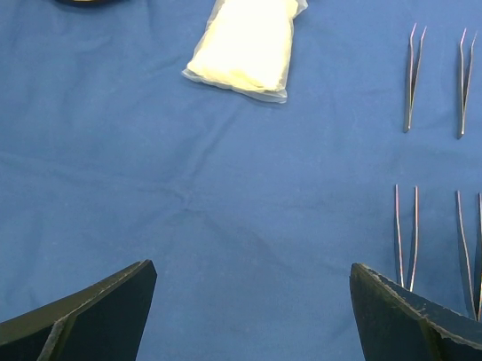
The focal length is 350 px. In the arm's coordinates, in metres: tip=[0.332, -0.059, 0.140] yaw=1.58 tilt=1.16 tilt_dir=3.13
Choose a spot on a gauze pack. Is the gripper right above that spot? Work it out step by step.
Gauze pack: pixel (241, 55)
Going straight down, the gripper lands at: (249, 296)
Error right in the picture ≈ -0.009 m
Error up in the picture ≈ 0.198 m
Picture right, in the arm's axes = (cos(yaw), sin(yaw)) = (cos(1.58), sin(1.58)) = (-0.009, 1.000)
Picture up, in the arm's axes = (-sin(yaw), cos(yaw)) = (-1.000, -0.009)
Move = error right × picture right + error up × picture up = -0.009 × (-0.009, 1.000) + 0.198 × (-1.000, -0.009) = (-0.198, -0.011) m
Target = tip + move = (0.332, -0.059) + (-0.198, -0.011) = (0.134, -0.070) m
Length of the move = √((-0.198)² + (-0.011)²) = 0.198 m
Lined up (within 0.02 m)? 0.198 ≥ 0.02, so no
